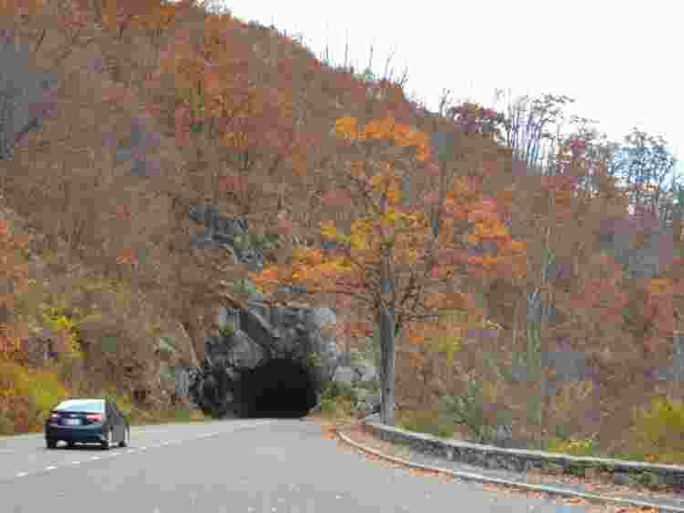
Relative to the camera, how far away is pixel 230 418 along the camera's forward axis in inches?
2269

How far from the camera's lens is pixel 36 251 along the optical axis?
43070 millimetres

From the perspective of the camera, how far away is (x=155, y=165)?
56.8 m

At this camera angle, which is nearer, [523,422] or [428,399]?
[523,422]

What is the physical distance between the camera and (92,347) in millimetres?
40452

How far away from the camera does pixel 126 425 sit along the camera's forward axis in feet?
87.2

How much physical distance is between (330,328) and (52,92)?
1849cm

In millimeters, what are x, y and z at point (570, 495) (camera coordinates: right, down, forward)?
(3888, 4051, 15374)

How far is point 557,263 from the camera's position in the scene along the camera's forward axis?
2067 inches

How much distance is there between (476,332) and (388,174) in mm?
15917

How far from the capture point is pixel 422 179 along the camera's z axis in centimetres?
4005

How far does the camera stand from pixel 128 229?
162 feet

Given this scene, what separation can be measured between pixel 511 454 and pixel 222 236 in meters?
42.5

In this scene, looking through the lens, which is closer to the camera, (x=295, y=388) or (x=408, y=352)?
(x=408, y=352)

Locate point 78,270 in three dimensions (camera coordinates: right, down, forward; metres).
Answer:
(-12.57, 0.68, 43.78)

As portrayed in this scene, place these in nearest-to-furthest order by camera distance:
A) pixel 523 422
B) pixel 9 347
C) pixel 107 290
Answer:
pixel 9 347 < pixel 523 422 < pixel 107 290

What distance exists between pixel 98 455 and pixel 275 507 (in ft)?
34.6

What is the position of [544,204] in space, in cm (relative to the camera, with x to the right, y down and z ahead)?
(1178, -301, 5271)

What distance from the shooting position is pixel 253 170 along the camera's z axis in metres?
62.5

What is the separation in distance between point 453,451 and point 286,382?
3965 cm

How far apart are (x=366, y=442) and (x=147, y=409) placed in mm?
16730

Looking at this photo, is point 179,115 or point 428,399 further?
point 179,115

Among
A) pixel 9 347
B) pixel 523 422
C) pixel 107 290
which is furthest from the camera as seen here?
pixel 107 290
